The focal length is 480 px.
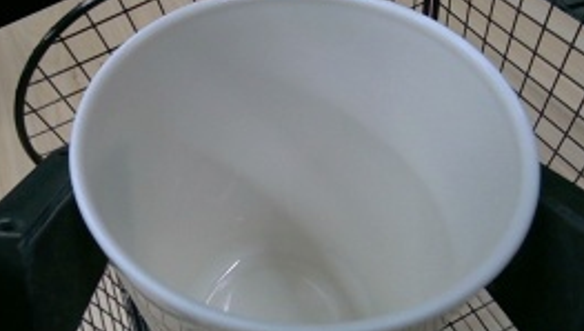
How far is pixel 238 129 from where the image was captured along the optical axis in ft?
0.341

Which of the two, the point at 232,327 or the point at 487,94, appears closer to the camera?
the point at 232,327

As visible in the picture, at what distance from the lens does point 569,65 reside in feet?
1.065

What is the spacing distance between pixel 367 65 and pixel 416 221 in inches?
1.34

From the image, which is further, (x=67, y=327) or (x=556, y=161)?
(x=556, y=161)

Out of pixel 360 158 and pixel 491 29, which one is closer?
pixel 360 158

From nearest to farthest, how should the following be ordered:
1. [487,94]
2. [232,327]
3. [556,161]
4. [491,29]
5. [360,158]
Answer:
[232,327] < [487,94] < [360,158] < [556,161] < [491,29]

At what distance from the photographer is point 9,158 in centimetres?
34.0

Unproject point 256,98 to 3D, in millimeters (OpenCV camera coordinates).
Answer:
(-8, -14, 100)

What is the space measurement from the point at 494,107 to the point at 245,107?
0.047 metres

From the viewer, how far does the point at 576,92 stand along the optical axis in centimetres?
31.3

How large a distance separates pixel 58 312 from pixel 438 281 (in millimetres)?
65

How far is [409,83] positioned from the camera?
0.089 metres

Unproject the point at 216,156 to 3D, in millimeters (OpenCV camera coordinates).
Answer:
(-17, -2, 107)

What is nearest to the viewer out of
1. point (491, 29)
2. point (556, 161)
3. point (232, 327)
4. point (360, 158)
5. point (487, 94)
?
point (232, 327)

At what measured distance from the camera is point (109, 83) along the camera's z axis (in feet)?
0.242

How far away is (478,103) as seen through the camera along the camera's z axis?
7.9 centimetres

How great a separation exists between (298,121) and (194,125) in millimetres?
23

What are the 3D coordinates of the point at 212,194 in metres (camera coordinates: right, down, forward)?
(-0.019, 0.007, 0.116)

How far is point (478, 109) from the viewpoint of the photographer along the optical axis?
79mm

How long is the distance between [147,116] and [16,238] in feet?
0.115

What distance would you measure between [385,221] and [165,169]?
52mm

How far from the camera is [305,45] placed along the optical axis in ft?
0.298
